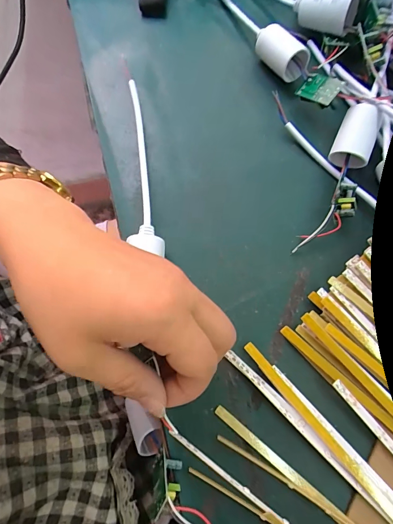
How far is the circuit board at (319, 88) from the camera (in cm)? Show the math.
Opposite edges: (295, 94), (343, 82)
Actual size: about 4.0 cm
Size in pixels = sqrt((343 - 295)^2 + (94 - 82)^2) = 49 px
Focal length: about 330 px
Depth = focal length * actual size / size in pixels = 330 * 4.0 / 49 = 26.9 cm
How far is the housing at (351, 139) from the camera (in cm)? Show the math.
Opposite edges: (364, 102), (341, 167)
Actual size: about 5.4 cm
Size in pixels = sqrt((364 - 341)^2 + (167 - 102)^2) = 69 px
Depth = focal length * actual size / size in pixels = 330 * 5.4 / 69 = 25.8 cm
